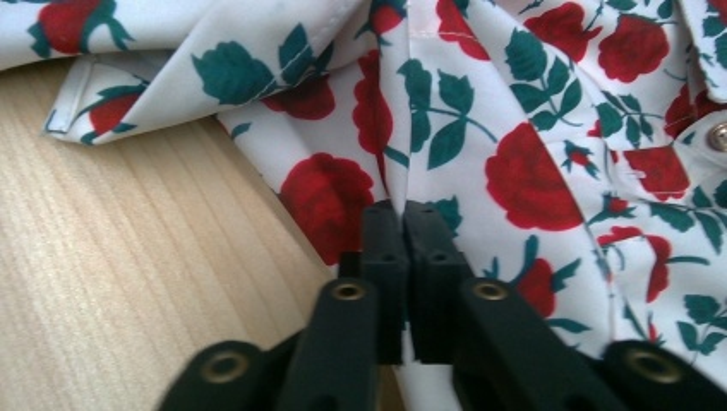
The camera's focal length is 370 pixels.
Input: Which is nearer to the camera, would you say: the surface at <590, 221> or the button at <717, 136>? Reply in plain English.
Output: Going with the surface at <590, 221>.
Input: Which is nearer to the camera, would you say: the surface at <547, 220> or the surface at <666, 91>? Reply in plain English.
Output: Going with the surface at <547, 220>.
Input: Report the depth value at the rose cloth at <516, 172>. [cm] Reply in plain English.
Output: Depth: 10.3 cm.
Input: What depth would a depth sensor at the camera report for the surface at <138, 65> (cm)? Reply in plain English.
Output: The surface at <138, 65> sits about 9.1 cm away.
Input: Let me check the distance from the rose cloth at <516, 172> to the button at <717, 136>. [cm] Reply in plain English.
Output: Around 13.1 cm.
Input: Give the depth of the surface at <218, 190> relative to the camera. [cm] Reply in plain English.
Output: 10.5 cm from the camera.
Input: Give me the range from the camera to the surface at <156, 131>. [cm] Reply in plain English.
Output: 10.1 cm.
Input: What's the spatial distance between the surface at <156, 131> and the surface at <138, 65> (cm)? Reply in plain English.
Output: approx 1.7 cm
